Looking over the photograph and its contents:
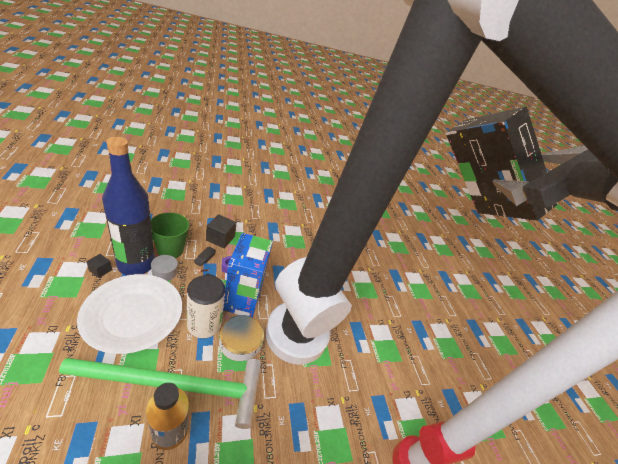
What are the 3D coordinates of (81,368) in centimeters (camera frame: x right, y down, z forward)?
(-37.0, 22.2, 52.7)

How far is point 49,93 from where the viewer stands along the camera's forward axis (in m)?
1.16

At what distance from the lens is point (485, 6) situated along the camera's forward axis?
26.9 cm

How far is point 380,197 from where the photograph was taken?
16.52 inches

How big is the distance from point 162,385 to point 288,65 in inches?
83.99

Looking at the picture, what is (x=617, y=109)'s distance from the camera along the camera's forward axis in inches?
12.74

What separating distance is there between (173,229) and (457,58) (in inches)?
26.69

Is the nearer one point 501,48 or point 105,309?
point 501,48

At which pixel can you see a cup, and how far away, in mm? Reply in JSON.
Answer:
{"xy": [169, 228], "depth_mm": 775}

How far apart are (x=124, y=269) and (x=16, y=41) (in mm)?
1439

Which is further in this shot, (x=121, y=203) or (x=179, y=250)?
(x=179, y=250)

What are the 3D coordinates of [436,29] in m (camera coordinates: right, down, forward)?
(0.119, -0.189, 0.305)

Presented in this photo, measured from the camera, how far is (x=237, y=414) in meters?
0.54

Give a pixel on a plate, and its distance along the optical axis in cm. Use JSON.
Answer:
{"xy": [129, 314], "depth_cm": 63.5}

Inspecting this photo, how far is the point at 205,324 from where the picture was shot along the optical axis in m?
0.60

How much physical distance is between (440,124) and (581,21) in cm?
186.6

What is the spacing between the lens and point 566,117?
35.3 cm

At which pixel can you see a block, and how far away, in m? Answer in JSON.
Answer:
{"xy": [221, 231], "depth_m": 0.792}

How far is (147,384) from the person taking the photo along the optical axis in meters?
0.54

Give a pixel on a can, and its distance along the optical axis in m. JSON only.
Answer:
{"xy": [205, 305], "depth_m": 0.563}

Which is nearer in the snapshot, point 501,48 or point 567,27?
point 567,27
